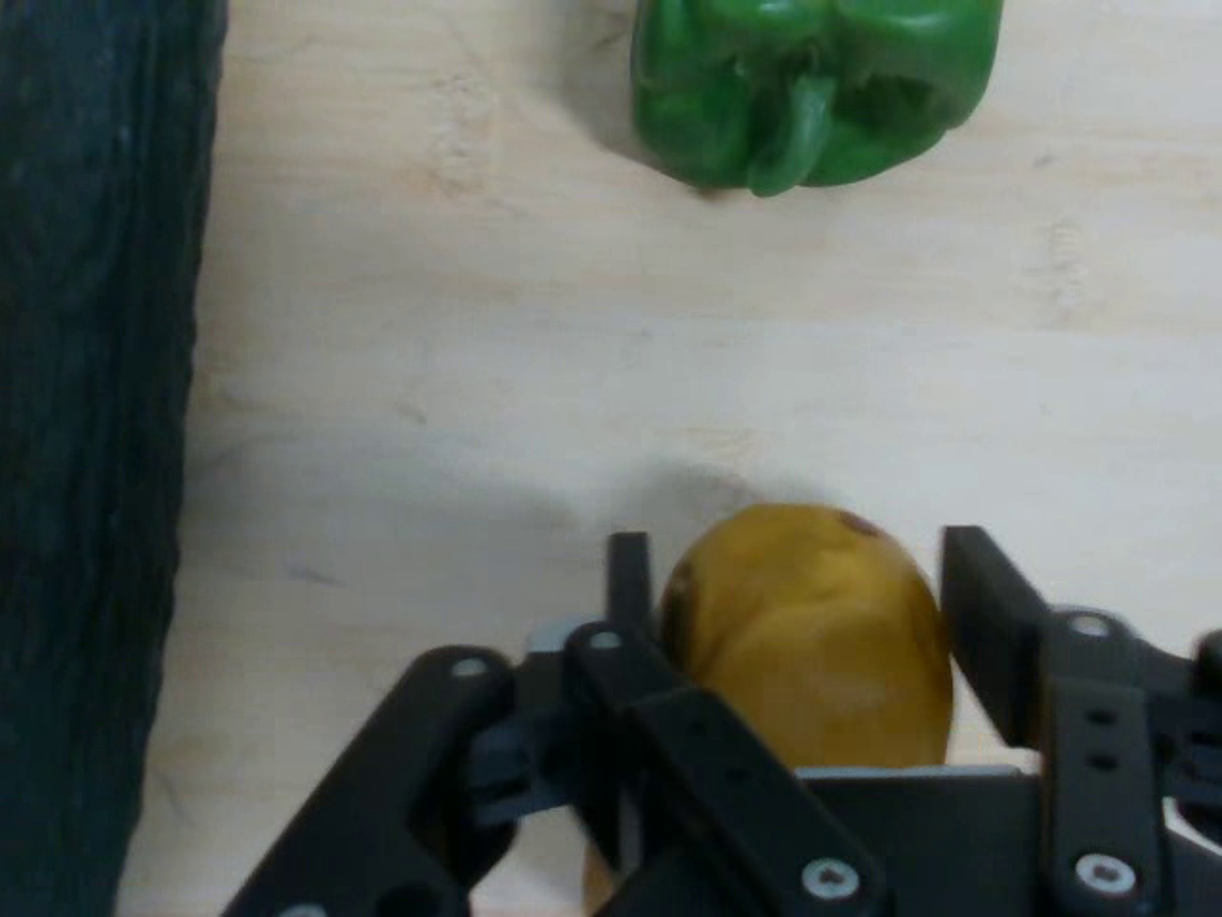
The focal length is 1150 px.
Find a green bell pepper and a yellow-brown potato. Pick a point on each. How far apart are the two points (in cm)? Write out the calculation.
Green bell pepper: pixel (766, 96), depth ≈ 20.4 cm
Yellow-brown potato: pixel (799, 612), depth ≈ 16.7 cm
Gap in the image plane ≈ 8.6 cm
Depth gap = 20.4 − 16.7 = 3.7 cm
Total distance = √(gap in the image plane² + depth gap²) = √(8.6² + 3.7²) = 9.4 cm
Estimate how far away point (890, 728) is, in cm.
16.4
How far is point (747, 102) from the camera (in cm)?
20.7
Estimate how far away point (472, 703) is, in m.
0.132
